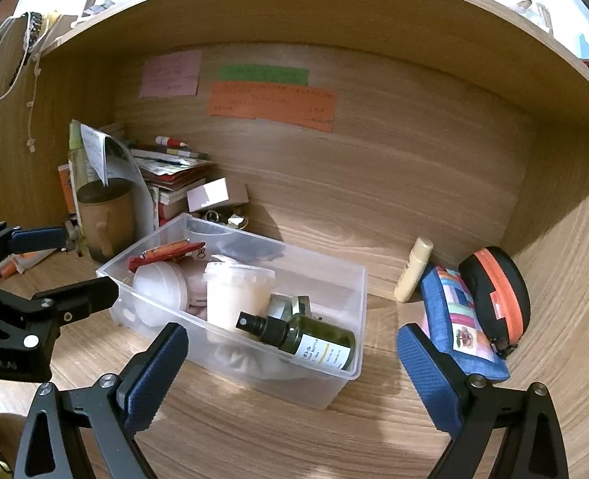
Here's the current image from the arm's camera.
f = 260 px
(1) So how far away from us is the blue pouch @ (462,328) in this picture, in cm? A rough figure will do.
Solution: 24 cm
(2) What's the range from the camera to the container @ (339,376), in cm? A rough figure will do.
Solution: 16 cm
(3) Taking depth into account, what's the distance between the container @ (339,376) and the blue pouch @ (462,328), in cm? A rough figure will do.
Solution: 18 cm
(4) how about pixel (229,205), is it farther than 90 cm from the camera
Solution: no
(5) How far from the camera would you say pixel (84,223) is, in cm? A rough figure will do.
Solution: 28 cm
